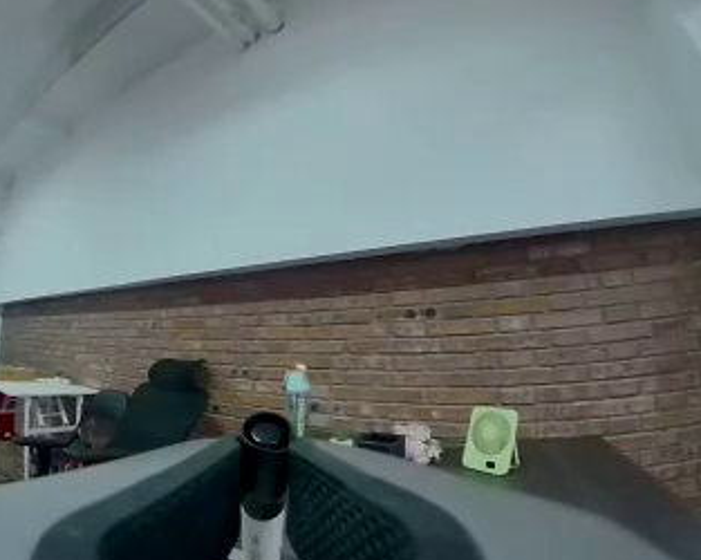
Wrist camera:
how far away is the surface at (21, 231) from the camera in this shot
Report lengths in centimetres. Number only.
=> 253
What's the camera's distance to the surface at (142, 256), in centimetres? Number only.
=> 167
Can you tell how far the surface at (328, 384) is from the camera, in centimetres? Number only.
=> 133
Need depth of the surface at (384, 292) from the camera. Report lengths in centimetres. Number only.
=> 134
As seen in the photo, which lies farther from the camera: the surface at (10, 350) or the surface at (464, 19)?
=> surface at (10, 350)
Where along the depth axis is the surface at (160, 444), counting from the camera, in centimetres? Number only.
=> 117
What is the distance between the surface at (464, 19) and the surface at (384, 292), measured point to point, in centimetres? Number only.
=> 125
